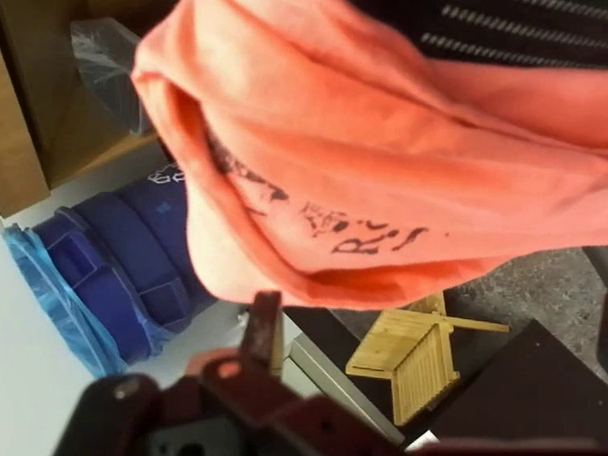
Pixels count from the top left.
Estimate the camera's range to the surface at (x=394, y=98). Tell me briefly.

Somewhere near 14.2 centimeters.

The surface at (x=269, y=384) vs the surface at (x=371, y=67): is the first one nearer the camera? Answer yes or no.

Yes

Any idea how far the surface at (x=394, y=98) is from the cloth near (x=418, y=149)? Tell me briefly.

Straight line: 1.7 centimeters.

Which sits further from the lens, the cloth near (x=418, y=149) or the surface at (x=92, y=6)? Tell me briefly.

the surface at (x=92, y=6)

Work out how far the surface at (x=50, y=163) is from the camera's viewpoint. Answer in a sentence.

It's 175.2 centimeters away.

